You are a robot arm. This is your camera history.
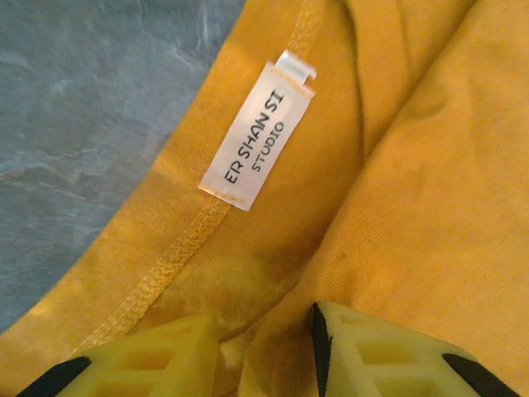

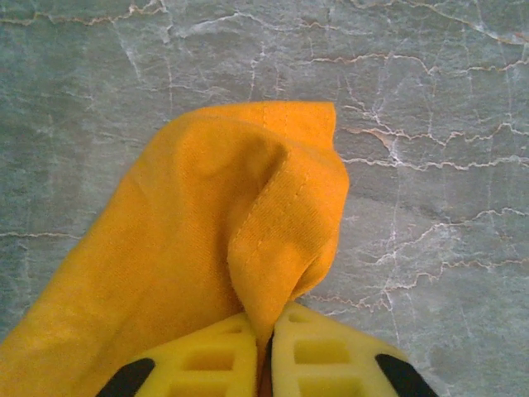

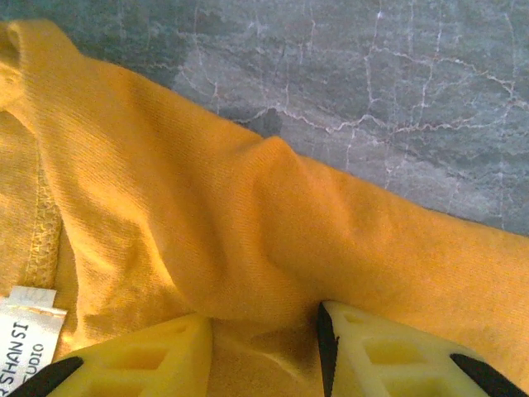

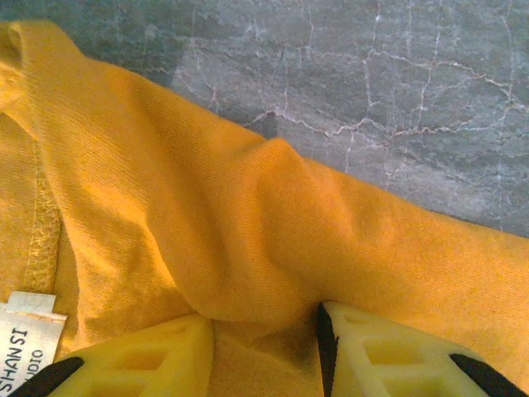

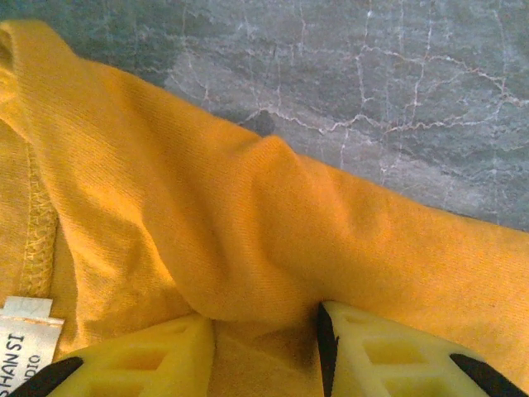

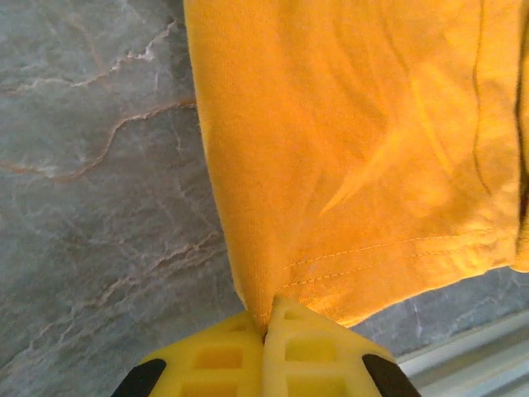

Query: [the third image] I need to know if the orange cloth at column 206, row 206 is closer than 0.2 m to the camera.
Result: Yep
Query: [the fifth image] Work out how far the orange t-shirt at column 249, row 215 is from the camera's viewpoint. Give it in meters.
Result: 0.083
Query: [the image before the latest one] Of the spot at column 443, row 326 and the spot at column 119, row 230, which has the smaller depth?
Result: spot at column 119, row 230
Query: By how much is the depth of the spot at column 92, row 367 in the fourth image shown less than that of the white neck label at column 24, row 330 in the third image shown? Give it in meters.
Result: 0.032
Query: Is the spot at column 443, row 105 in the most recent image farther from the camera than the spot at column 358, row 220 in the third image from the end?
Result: Yep
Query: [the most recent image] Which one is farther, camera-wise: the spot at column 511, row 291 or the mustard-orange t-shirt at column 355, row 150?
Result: spot at column 511, row 291
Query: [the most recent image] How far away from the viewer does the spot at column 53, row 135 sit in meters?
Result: 0.083
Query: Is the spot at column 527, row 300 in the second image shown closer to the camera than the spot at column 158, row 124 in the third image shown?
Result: Nope
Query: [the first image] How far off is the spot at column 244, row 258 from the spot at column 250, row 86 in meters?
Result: 0.051
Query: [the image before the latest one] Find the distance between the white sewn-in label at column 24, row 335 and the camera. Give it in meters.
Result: 0.091
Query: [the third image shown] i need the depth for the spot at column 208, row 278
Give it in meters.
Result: 0.082
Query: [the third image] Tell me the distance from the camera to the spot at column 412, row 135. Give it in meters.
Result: 0.095
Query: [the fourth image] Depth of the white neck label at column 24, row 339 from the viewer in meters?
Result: 0.092
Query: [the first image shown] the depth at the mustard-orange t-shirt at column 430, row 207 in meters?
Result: 0.100
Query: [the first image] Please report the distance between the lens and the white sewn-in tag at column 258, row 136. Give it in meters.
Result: 0.097
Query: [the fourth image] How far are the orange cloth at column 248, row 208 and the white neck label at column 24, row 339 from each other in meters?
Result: 0.075
